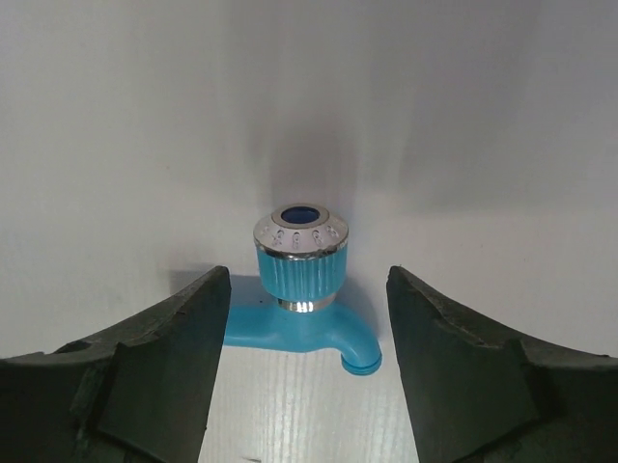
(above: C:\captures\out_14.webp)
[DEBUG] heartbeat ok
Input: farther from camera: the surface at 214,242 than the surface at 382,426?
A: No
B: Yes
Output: A
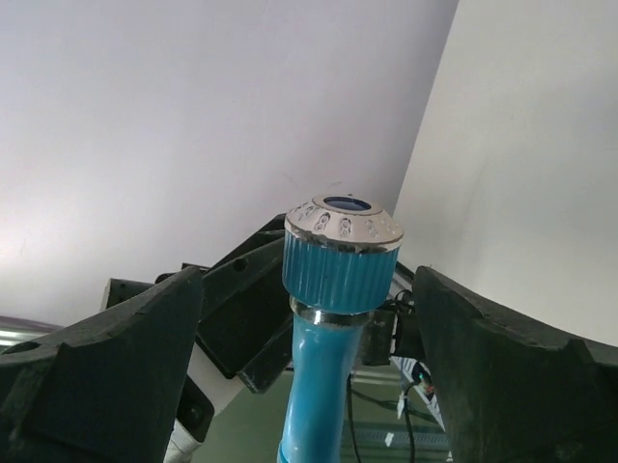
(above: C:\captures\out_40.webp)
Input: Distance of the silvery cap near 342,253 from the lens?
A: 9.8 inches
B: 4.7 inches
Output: B
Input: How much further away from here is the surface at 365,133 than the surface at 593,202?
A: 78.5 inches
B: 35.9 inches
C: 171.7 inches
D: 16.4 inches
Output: D
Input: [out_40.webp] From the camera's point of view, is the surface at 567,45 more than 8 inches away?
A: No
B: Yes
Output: B
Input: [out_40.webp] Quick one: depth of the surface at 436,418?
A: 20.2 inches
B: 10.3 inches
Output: A
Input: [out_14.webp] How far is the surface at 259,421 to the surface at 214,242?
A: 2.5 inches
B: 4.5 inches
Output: B
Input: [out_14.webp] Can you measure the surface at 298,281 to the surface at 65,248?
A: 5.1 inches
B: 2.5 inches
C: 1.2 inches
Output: A
